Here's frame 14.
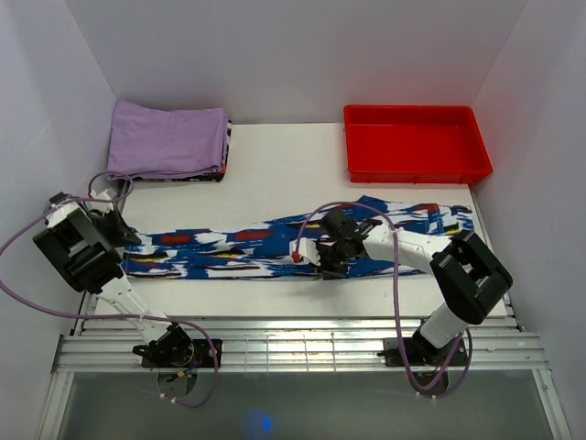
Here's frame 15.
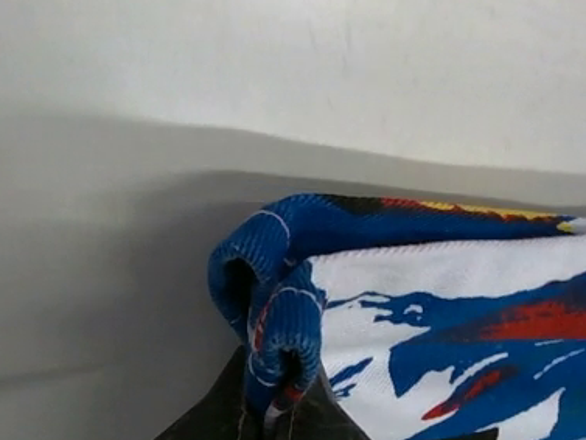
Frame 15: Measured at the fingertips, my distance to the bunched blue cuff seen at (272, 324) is 0.037 meters.
